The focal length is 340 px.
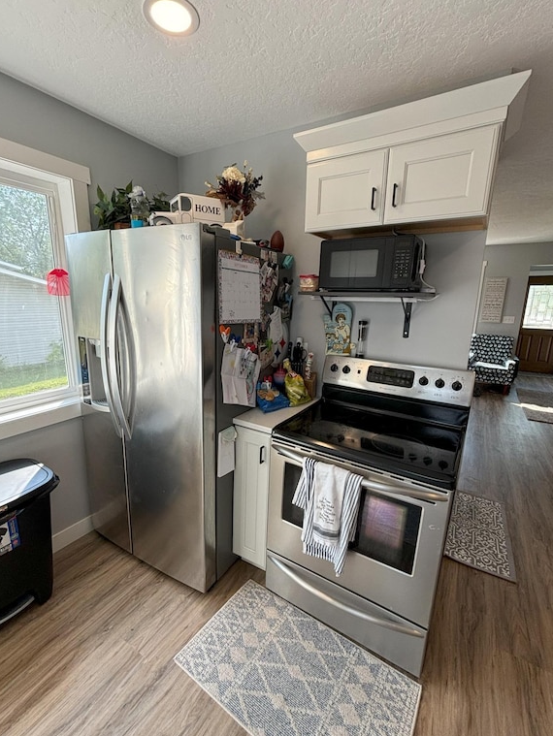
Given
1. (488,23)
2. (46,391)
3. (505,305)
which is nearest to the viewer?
(488,23)

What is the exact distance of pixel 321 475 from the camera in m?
1.46

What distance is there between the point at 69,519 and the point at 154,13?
8.35 feet

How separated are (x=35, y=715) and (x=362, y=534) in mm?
1436

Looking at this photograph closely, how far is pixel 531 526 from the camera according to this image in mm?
2464

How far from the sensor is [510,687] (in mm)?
1405

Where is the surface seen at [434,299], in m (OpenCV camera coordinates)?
(0.84, -0.36, 1.87)

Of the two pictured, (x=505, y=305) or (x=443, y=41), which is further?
(x=505, y=305)

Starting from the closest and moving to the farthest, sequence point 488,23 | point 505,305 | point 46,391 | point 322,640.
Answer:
point 488,23
point 322,640
point 46,391
point 505,305

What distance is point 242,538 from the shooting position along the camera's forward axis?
6.15 ft

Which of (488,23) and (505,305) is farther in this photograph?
(505,305)

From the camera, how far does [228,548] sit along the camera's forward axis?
189 cm

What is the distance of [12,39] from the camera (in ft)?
4.55

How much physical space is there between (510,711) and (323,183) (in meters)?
2.41

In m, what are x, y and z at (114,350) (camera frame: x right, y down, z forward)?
(-0.81, -0.08, 1.68)

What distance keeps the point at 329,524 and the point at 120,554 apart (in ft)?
4.68

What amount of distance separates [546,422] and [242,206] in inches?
192

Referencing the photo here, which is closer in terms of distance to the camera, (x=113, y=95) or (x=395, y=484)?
(x=395, y=484)

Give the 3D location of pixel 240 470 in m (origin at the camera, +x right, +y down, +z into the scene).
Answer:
(-0.20, 0.56, 1.81)

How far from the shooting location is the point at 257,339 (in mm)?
1857

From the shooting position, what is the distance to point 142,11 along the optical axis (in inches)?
49.2

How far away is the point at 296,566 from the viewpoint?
1679 mm

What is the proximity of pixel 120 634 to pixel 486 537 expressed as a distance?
2.28 metres
